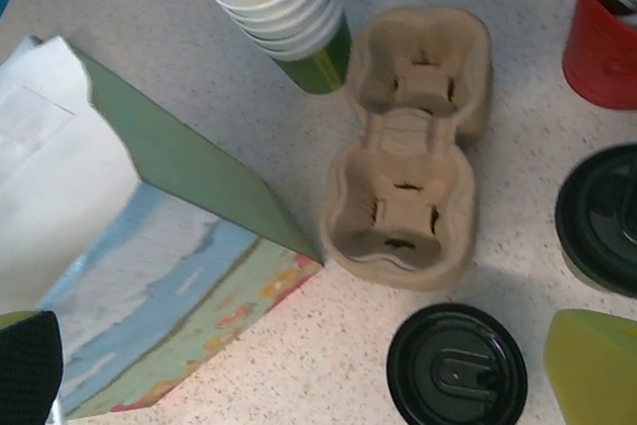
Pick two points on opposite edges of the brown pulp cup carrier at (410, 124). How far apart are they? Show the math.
Actual span ≈ 21.4 cm
Opposite edges: (391, 285), (425, 8)
Span in the image = sqrt((425 - 391)^2 + (285 - 8)^2) = 279 px
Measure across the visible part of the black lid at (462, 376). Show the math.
Actual span ≈ 8.8 cm
Opposite edges: (387, 376), (525, 376)
Span in the image = 525 - 387 = 138 px
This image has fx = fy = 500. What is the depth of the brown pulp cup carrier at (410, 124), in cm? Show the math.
Depth = focal length * actual span / span in the image = 500 * 21.4 / 279 = 38.4 cm
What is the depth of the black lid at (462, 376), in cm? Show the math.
Depth = focal length * actual span / span in the image = 500 * 8.8 / 138 = 31.9 cm
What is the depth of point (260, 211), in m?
0.367
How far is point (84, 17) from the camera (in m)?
0.691
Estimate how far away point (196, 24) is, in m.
0.606
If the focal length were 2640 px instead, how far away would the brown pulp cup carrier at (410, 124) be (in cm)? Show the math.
Depth = focal length * actual span / span in the image = 2640 * 21.4 / 279 = 202.5 cm
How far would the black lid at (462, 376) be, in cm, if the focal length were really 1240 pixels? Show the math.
Depth = focal length * actual span / span in the image = 1240 * 8.8 / 138 = 79.1 cm
